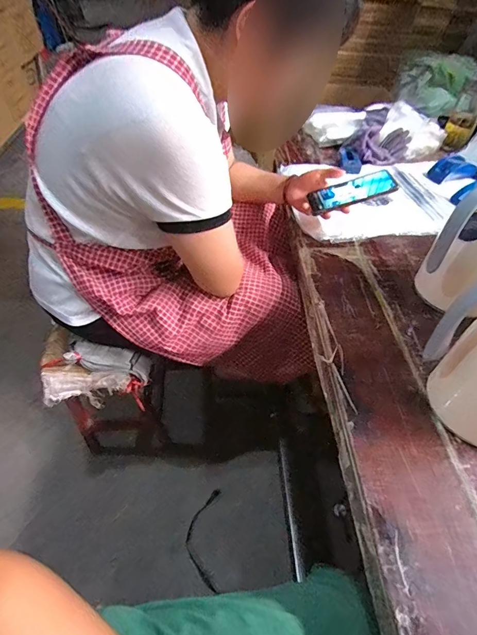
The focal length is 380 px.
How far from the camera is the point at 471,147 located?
3.605 feet

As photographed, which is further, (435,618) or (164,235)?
(164,235)

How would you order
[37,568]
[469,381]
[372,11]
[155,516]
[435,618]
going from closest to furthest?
[37,568], [435,618], [469,381], [155,516], [372,11]

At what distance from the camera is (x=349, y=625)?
42.4cm

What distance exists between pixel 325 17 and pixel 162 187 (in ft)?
1.04

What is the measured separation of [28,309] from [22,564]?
139.1 cm

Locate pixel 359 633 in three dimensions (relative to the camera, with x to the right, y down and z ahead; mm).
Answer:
(136, 355, 424)

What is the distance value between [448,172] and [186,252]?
0.75 m

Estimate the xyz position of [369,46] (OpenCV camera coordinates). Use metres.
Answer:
(0.744, -1.544, 2.148)

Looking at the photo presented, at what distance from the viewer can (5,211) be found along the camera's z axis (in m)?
2.06

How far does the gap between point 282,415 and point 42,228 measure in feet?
2.85

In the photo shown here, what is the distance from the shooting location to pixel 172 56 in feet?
1.68

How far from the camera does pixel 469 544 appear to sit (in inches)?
16.23

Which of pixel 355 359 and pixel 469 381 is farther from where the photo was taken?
pixel 355 359

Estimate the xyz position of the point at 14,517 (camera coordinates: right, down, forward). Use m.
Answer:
(-0.597, 0.535, 1.007)

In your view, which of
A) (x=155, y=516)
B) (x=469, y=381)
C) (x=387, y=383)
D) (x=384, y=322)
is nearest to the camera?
(x=469, y=381)

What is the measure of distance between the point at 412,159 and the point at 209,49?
751mm

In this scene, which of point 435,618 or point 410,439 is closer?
point 435,618

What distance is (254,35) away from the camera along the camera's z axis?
50.5 cm

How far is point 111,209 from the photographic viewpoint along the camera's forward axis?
0.58m

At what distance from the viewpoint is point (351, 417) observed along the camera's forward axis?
51.7 cm

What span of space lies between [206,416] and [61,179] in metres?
0.84

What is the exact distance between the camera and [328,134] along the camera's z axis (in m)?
1.08
